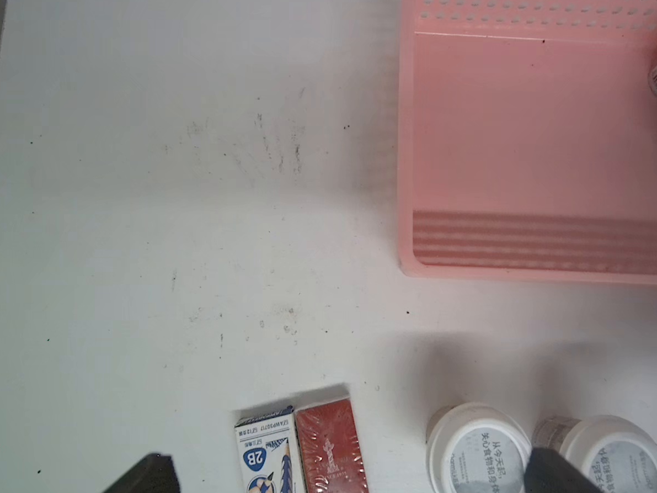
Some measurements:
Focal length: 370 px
Project the fingertip-to-pink basket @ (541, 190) vector onto the approach axis: how long is it? (Unit: inches)
=> 10.9 inches
Relative to where the hand is now, is the pink basket left or right?
=> right
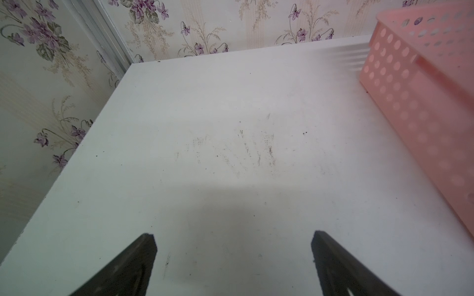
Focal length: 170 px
Project the fingertip-to-pink basket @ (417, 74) vector onto the approach axis: how long is it? (Unit: inches)
=> 4.6 inches
Relative to where the hand is now, is the pink basket left or right?
=> right
